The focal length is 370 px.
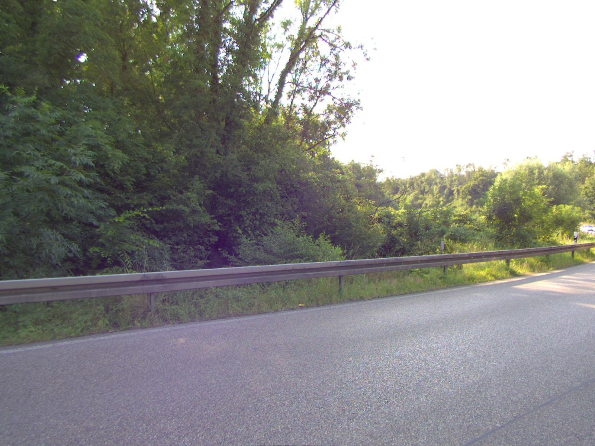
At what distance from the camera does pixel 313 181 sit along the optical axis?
17196 mm

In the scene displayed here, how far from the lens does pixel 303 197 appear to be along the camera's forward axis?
17.1 m

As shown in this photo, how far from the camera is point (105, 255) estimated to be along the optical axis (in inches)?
326

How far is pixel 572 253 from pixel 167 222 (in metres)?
18.9

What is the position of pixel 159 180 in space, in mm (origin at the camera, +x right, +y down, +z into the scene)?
(-4761, -1414, 12492)

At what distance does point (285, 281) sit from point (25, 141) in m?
5.99

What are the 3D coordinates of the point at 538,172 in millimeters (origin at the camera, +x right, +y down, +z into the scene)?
(28032, -5630, 43603)

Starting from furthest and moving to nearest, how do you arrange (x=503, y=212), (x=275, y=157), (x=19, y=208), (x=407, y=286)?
1. (x=503, y=212)
2. (x=275, y=157)
3. (x=407, y=286)
4. (x=19, y=208)

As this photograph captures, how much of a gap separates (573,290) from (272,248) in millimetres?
7818

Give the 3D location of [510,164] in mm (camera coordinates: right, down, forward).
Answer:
(27010, -7158, 47495)

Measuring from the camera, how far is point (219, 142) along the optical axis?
14754 mm

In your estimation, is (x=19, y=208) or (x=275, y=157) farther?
(x=275, y=157)

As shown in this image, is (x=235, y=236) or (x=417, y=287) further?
(x=235, y=236)

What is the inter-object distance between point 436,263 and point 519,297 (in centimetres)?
255

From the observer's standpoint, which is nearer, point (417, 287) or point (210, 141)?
point (417, 287)

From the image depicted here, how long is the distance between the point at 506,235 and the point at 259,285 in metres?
14.9

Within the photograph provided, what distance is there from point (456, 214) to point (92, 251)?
2584 cm

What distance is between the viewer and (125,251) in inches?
329

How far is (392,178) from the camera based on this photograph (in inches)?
916

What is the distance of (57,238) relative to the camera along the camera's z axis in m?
7.03

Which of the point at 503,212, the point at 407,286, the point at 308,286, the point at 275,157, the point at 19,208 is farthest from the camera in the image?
the point at 503,212

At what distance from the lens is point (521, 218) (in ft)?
61.8

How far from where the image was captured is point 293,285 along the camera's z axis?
7.50m
